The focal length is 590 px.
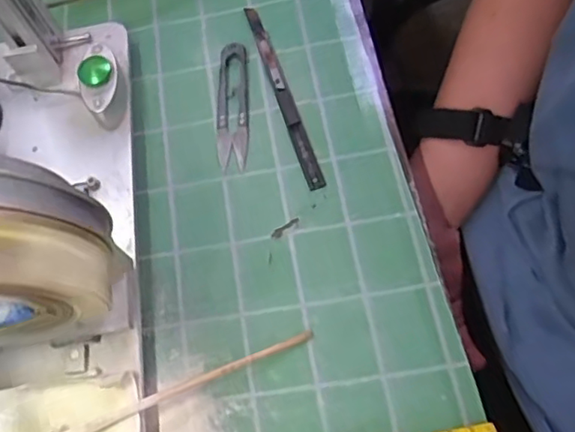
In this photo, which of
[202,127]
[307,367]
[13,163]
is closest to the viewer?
[13,163]

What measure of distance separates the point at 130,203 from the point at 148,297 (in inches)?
2.48

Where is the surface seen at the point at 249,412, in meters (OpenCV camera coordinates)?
(-0.023, 0.115, 0.351)

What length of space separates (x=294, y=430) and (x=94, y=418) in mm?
114

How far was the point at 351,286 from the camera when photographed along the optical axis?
0.37 metres

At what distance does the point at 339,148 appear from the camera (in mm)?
408

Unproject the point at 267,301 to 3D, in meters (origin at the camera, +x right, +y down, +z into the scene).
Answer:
(-0.013, 0.054, 0.374)

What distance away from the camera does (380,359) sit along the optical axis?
1.175 ft

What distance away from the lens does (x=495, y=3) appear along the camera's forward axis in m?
0.43

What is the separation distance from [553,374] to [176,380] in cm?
26.0

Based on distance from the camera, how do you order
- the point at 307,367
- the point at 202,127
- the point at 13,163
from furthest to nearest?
the point at 202,127
the point at 307,367
the point at 13,163

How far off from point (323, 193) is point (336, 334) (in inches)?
3.66

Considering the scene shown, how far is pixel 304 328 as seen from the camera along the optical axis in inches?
14.40

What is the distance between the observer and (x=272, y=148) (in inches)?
16.20

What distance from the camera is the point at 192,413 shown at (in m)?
0.35

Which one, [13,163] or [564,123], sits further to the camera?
[564,123]

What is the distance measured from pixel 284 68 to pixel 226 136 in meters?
0.07

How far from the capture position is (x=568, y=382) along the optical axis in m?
0.43

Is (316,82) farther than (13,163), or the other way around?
(316,82)

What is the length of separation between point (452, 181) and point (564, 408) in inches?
6.67

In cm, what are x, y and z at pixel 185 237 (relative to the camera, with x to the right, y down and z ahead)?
(-6.9, 1.4, 39.1)

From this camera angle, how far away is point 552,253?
421 millimetres

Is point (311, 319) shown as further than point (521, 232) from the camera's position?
No
